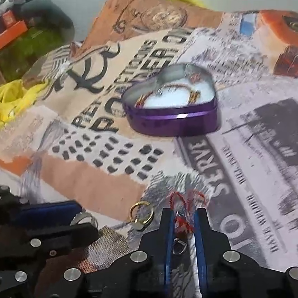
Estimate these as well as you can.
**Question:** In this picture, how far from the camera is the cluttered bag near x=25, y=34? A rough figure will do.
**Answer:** ~121 centimeters

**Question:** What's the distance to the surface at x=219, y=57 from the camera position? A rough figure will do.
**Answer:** ~29 centimeters

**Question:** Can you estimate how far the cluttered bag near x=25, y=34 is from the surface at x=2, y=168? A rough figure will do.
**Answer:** ~155 centimeters

